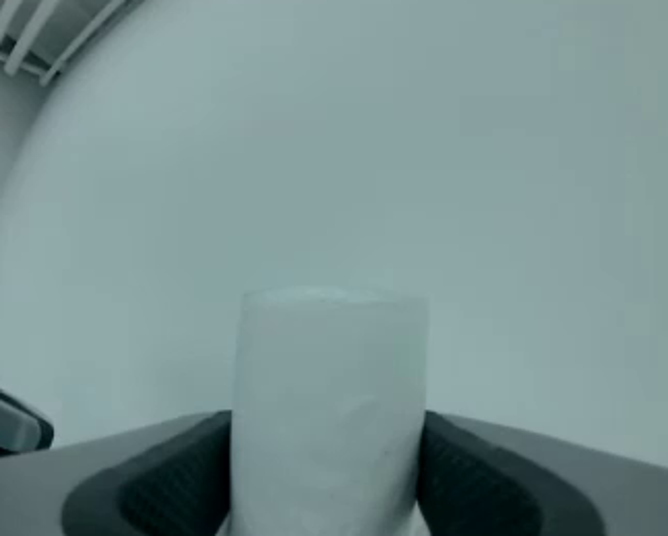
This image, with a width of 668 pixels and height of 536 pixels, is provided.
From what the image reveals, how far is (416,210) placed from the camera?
0.209 m

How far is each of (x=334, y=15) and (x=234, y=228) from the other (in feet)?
0.960

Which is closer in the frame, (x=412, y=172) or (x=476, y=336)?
(x=476, y=336)

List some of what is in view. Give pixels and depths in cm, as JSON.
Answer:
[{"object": "roll", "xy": [327, 464], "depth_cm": 6.8}]

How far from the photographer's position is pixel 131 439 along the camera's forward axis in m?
0.062

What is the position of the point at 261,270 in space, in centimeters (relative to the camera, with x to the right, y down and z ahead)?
(-5.9, 0.2, 25.0)

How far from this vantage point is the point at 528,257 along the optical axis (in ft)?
0.560

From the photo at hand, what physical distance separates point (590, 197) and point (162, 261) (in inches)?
14.88

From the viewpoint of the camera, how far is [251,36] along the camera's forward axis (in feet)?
1.266

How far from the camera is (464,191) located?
19.9 cm

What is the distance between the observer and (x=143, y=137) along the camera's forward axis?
0.429 metres

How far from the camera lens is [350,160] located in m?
0.245

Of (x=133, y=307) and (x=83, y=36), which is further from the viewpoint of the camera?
(x=83, y=36)

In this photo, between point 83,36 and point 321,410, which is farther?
point 83,36

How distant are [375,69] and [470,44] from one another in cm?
9.0

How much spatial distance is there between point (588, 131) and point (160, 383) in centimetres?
40.7

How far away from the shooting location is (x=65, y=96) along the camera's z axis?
3.371 ft

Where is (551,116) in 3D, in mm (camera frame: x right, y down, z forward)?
(155, -107, 185)
